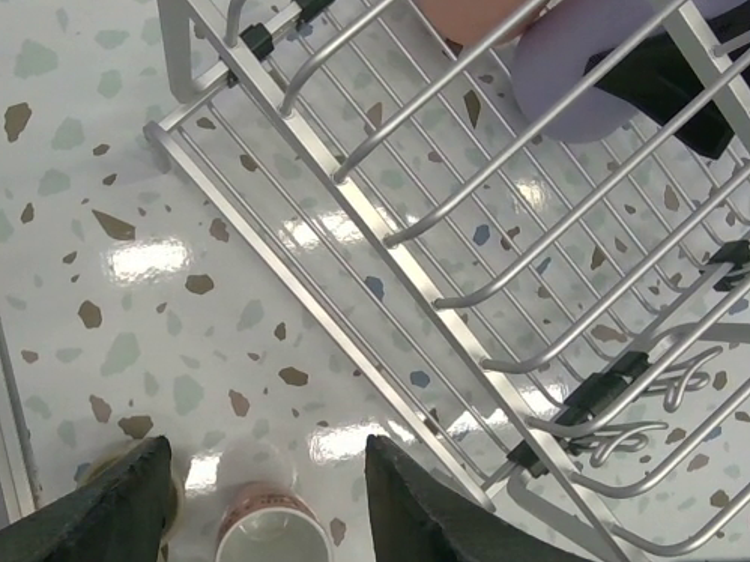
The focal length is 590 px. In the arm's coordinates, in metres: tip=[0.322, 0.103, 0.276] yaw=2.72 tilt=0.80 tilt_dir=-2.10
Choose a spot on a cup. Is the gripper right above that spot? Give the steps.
Cup: at (272, 556)
Going straight down, the gripper lands at: (243, 363)
Offset right in the image ≈ 0.019 m
Offset up in the image ≈ -0.130 m
Image right, in the arm's axes = (cos(yaw), sin(yaw)) = (cos(2.72), sin(2.72)) = (-0.912, 0.409)
Image up, in the arm's axes = (-sin(yaw), cos(yaw)) = (-0.409, -0.912)
Move = offset right × image right + offset up × image up = 0.019 × (-0.912, 0.409) + (-0.130) × (-0.409, -0.912) = (0.036, 0.126) m
Goal = tip + move = (0.322, 0.103) + (0.036, 0.126) = (0.358, 0.229) m
Distance to move = √(0.036² + 0.126²) = 0.131 m
Lined up (within 0.02 m)? 0.131 ≥ 0.02, so no
